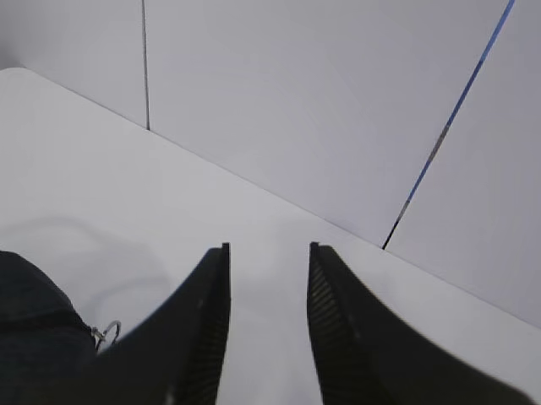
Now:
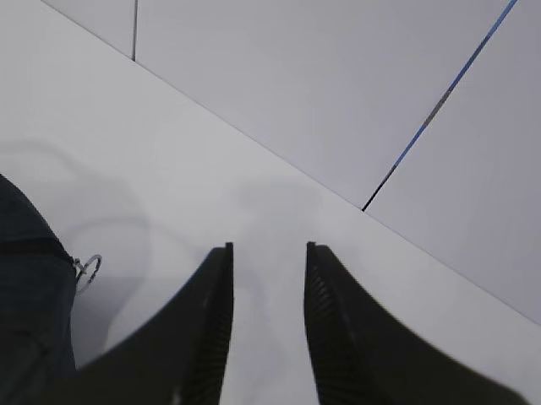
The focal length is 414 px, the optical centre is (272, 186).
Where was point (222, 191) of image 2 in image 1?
[239, 244]
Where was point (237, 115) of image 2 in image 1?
[249, 168]
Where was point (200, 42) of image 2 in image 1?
[207, 105]
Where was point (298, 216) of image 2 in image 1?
hidden
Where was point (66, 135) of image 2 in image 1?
[89, 206]
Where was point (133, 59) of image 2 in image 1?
[147, 128]
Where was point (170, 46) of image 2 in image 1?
[180, 112]
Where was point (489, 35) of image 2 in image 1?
[476, 67]
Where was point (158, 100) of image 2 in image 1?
[173, 163]
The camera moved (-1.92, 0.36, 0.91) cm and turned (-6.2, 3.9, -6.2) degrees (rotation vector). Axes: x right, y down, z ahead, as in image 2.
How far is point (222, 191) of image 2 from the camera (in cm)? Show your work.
Same point in image 1: (239, 244)
Lens distortion: small
Without the rotation = (239, 244) rotated by (6.2, -3.9, 6.2) degrees = (207, 194)
Disparity in x = 207 - 222 = -15 px
Pixels from centre = 207 - 272 = -65 px
Depth = (focal length * move right - pixels from centre * move ahead) / disparity = (414 * (-1.92) - (-65) * 0.91) / (-15) = (-794.88 - (-59.15)) / (-15) = -735.73 / (-15) = 49.0 cm
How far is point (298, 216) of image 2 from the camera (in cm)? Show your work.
Same point in image 1: hidden, so can't triangulate
Depth: about 50.4 cm
